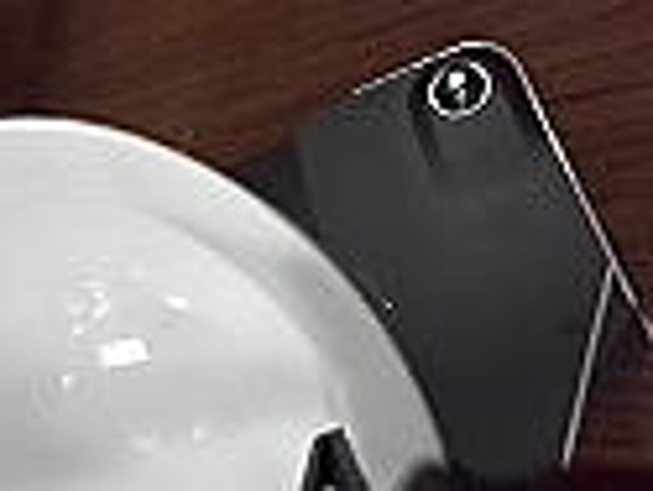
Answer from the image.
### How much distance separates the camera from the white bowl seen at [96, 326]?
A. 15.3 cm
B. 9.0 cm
A

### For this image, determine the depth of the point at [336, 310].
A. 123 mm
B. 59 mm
A

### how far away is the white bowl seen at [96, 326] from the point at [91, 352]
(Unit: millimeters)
9 mm

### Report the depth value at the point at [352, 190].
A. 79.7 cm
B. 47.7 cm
B

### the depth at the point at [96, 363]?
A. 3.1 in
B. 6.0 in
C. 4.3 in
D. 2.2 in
B

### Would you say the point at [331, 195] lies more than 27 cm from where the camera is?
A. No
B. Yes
B

